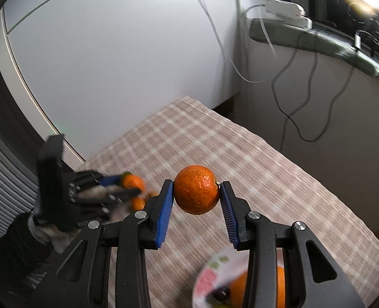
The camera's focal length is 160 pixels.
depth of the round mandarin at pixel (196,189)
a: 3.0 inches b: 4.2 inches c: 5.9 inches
b
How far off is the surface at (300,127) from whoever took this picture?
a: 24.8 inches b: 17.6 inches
b
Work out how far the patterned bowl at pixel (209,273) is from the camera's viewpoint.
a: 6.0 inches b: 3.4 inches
a
